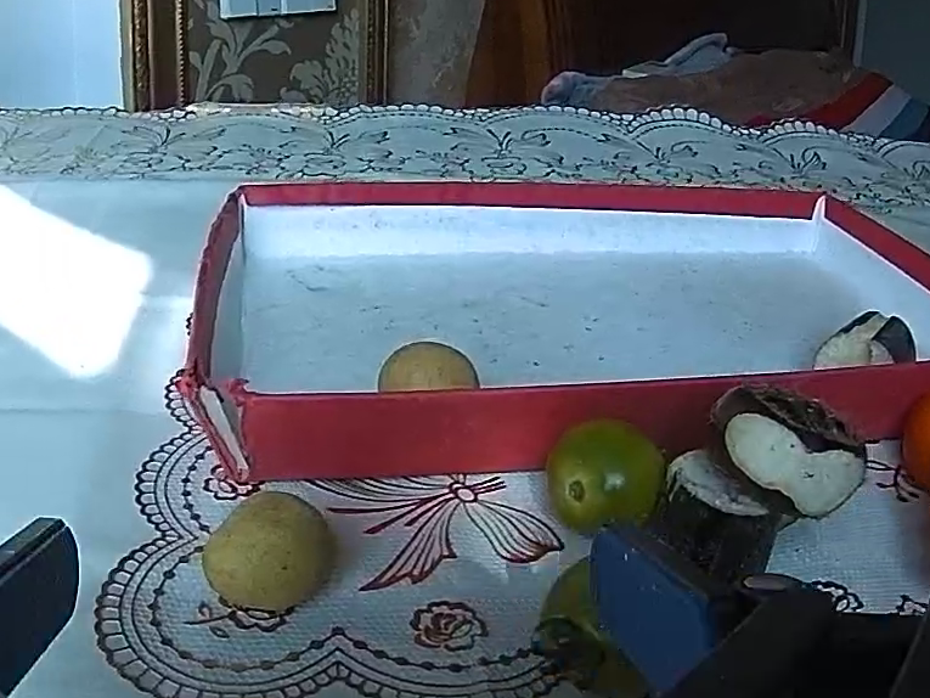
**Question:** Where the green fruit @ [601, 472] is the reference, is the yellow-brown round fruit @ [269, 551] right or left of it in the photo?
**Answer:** left

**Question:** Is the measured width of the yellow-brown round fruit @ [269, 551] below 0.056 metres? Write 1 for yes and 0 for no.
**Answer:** 1

